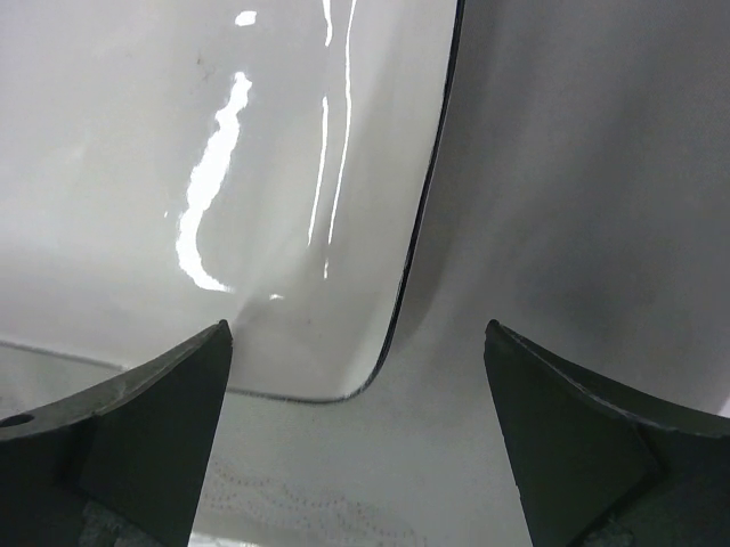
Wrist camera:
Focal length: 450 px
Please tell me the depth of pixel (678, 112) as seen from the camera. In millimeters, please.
133
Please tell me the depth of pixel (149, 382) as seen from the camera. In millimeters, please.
95
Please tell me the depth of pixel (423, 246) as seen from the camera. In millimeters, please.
156
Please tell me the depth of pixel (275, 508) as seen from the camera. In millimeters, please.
203
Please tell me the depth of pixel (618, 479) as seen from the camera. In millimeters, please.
73
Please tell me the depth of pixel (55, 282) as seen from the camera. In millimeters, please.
159
